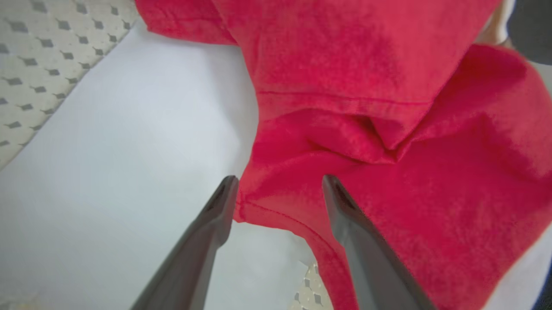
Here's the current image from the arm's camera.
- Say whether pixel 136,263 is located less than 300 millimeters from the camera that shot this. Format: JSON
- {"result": true}
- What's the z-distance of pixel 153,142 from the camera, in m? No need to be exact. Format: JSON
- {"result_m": 0.15}
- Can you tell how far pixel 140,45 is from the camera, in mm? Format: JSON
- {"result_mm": 140}
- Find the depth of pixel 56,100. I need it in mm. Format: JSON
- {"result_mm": 129}
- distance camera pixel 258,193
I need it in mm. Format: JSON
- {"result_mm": 128}
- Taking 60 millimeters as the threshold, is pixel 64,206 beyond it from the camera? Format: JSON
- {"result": true}
